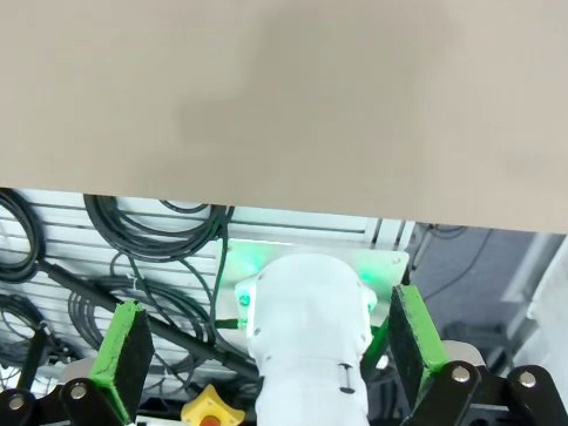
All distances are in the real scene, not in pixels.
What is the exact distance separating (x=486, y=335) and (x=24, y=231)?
1923 millimetres

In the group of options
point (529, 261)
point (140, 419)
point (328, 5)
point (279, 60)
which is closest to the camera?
point (328, 5)

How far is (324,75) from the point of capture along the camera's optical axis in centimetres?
26.2

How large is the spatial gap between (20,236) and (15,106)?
1.066 feet

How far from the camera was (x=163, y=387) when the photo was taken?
2.309ft

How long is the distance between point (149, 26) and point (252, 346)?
361 millimetres

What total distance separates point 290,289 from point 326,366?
0.370 feet

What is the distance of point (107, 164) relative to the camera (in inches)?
11.78

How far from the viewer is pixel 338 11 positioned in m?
0.237

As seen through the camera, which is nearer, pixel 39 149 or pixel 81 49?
pixel 81 49

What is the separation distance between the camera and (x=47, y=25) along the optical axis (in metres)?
0.236

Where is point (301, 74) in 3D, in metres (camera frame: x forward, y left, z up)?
(0.261, -0.011, 0.088)

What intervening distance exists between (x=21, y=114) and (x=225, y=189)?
169 mm

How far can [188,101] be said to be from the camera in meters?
0.272

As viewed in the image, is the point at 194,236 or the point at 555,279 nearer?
the point at 194,236

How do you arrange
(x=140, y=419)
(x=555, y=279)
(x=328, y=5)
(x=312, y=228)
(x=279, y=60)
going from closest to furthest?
(x=328, y=5)
(x=279, y=60)
(x=312, y=228)
(x=140, y=419)
(x=555, y=279)

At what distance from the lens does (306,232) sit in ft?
1.681

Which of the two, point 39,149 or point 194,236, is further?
point 194,236

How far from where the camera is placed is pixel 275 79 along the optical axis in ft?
0.863

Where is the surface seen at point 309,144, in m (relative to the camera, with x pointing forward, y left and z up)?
(0.290, -0.017, 0.047)

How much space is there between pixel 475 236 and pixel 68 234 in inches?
55.12

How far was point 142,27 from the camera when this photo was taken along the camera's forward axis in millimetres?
242

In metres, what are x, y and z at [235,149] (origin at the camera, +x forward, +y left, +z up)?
(0.292, 0.034, 0.044)
